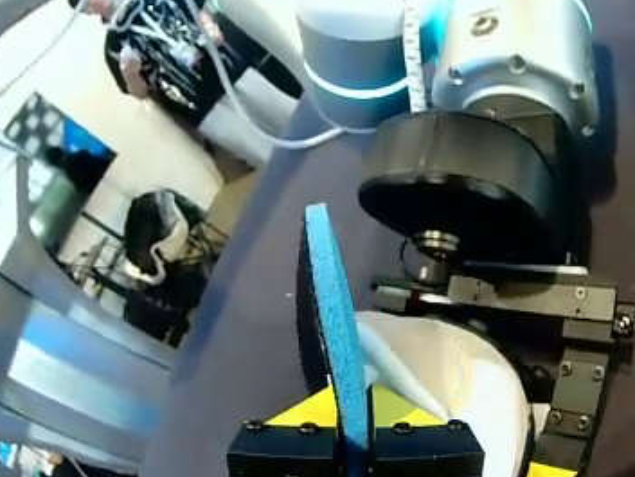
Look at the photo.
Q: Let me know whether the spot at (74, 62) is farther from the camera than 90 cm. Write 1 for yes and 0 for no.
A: 1
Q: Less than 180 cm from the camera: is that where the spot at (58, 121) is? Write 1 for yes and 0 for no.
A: 0
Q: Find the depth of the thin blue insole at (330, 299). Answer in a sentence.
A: The thin blue insole at (330, 299) appears at a camera distance of 10 cm.
